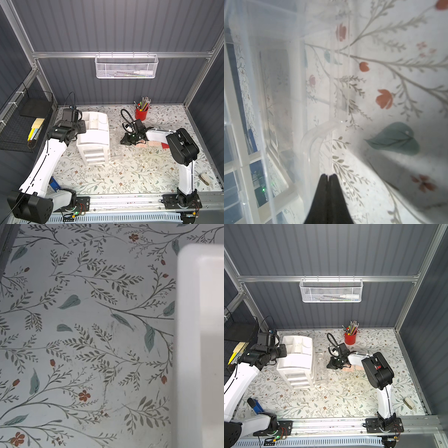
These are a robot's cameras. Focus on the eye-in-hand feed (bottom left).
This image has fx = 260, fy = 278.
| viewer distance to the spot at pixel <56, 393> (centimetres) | 38.2 |
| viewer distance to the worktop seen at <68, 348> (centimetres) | 39.9 |
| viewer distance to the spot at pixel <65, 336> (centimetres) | 40.7 |
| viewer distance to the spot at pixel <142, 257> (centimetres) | 42.4 |
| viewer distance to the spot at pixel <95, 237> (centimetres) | 45.3 |
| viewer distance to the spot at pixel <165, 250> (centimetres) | 42.1 |
